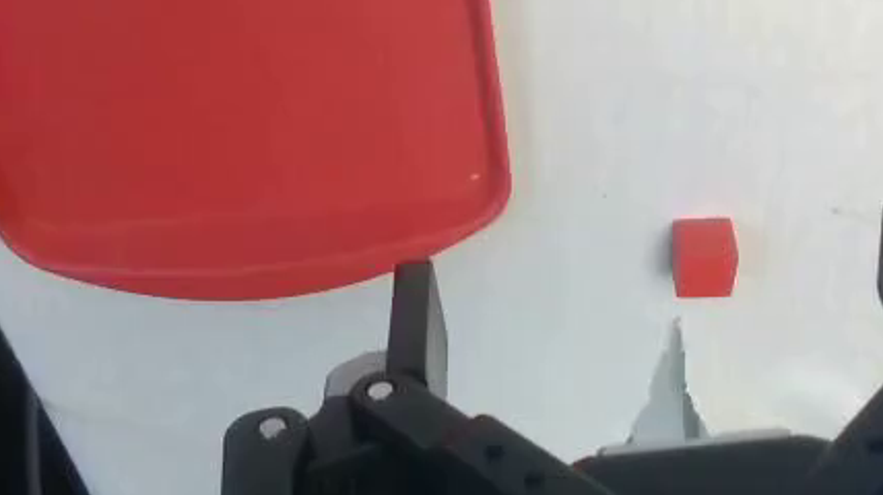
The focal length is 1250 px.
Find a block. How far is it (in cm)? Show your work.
Pixel: (706, 256)
Endpoints: (705, 219), (705, 295)
Size in the image = 295 - 219 = 76 px
Real size ≈ 3.9 cm
Depth = focal length * real size / size in the image = 1250 * 3.9 / 76 = 64.1 cm
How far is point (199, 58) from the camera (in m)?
0.57
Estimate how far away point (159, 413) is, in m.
0.75
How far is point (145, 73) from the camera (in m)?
0.58
